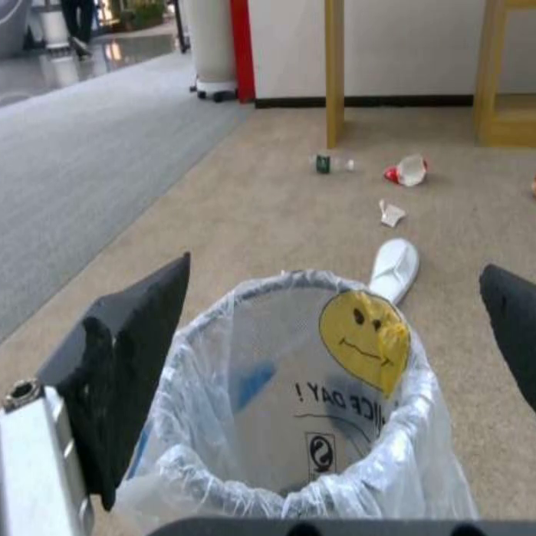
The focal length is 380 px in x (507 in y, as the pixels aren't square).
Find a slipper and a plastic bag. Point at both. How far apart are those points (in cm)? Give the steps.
Slipper: pixel (398, 259), depth ≈ 90.3 cm
Plastic bag: pixel (298, 407), depth ≈ 48.5 cm
Gap in the image plane ≈ 27.9 cm
Depth gap = 90.3 − 48.5 = 41.8 cm
Total distance = √(gap in the image plane² + depth gap²) = √(27.9² + 41.8²) = 50.3 cm
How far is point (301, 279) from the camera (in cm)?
43.5
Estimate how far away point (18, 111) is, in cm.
278.6
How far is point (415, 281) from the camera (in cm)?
89.7
